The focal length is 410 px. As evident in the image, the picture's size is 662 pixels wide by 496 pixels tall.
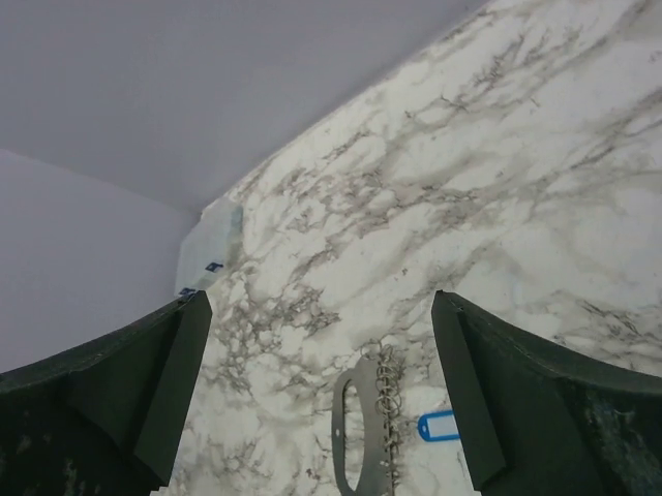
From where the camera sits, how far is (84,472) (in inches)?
3.03

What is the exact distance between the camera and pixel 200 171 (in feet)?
2.79

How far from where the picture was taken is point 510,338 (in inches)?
3.75

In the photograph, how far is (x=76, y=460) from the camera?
74mm

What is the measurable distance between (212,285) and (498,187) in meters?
0.60

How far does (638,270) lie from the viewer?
26.1 centimetres

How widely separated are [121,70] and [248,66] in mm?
194

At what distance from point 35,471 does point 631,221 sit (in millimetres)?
330

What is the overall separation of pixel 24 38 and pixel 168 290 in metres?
0.56

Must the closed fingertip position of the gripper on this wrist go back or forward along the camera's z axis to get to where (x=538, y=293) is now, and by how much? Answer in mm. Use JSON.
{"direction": "forward", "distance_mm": 158}

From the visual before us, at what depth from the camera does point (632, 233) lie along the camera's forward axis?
0.889 feet

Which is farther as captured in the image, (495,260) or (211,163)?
(211,163)

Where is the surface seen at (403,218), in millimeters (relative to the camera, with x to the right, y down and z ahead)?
(76, -35, 444)

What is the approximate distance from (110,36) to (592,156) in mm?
588

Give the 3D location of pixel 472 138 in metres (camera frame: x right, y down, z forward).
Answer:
(0.138, -0.112, 0.403)

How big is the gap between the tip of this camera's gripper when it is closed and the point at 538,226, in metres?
0.25

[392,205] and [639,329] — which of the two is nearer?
[639,329]

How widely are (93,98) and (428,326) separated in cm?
64.1

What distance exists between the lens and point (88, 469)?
7.8 centimetres

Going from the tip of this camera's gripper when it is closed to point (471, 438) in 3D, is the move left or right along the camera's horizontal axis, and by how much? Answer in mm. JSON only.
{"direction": "right", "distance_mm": 43}

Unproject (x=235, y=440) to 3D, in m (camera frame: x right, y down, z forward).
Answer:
(-0.141, 0.271, 0.575)

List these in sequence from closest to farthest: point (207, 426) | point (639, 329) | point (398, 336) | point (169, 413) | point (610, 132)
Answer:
point (169, 413) < point (639, 329) < point (610, 132) < point (398, 336) < point (207, 426)

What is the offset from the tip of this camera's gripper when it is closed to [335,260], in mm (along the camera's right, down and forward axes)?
(8, -7, 366)

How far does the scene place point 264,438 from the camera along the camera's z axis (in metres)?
0.52

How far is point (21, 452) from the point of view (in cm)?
6.2

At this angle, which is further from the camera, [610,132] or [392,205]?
[392,205]

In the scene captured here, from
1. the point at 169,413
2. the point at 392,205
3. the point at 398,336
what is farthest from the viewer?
the point at 392,205
